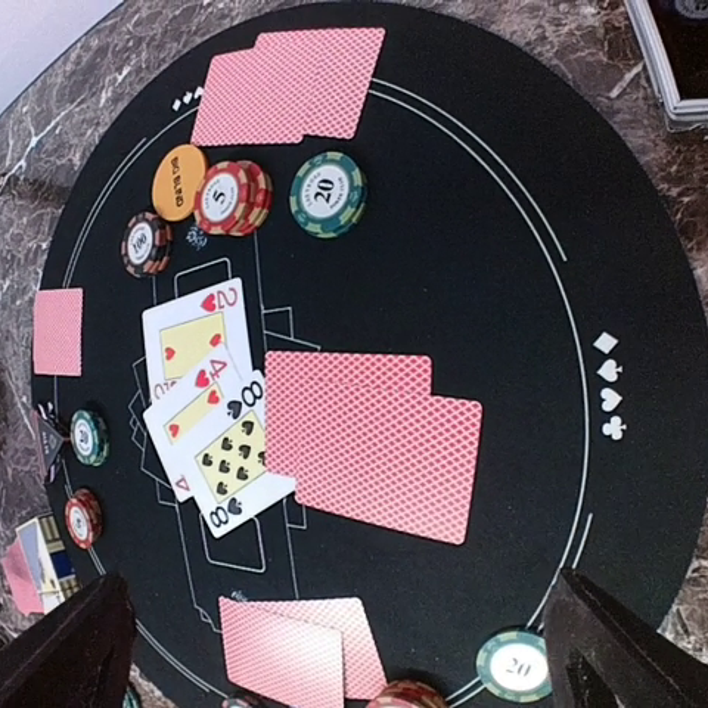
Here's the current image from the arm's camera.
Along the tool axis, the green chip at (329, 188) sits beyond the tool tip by 17.7 cm.
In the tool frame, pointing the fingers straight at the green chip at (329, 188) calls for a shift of 0.5 cm to the left and 6.0 cm up.
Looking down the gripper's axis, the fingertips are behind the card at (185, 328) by 20.5 cm.
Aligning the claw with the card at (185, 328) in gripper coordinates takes 9.1 cm to the left and 2.3 cm down.
